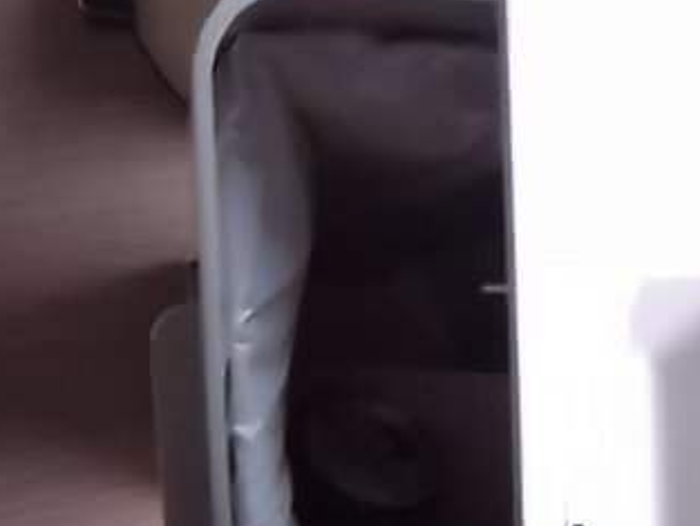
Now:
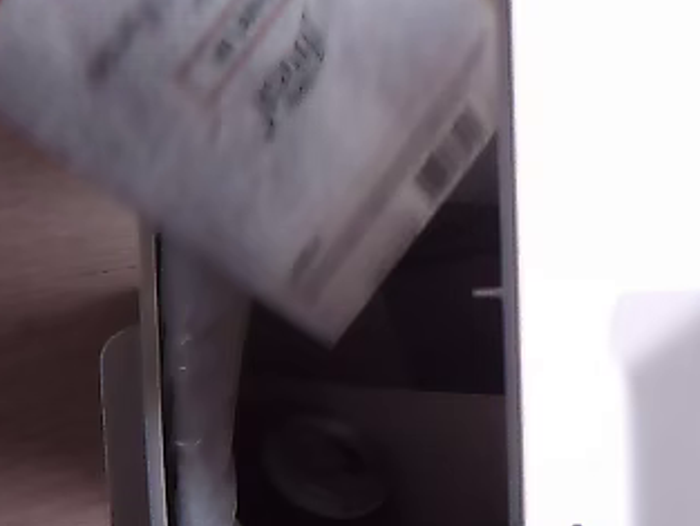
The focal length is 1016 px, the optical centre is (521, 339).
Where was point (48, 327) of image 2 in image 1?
[71, 304]
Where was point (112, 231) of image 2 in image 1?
[138, 206]
